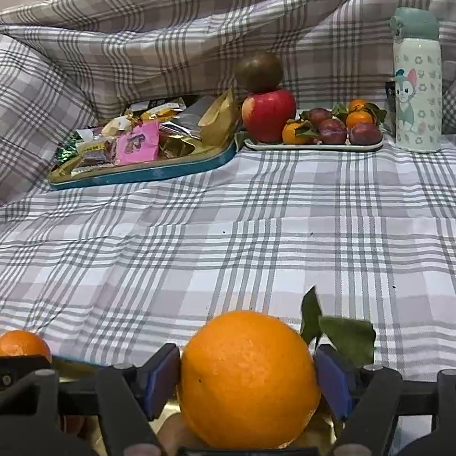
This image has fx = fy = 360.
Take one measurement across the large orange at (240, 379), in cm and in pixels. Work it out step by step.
Real size: about 5.0 cm
Edges: (180, 379), (316, 379)
Size in pixels = 316 - 180 = 136 px
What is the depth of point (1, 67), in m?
0.455
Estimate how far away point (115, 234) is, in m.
0.386
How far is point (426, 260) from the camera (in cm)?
27.7
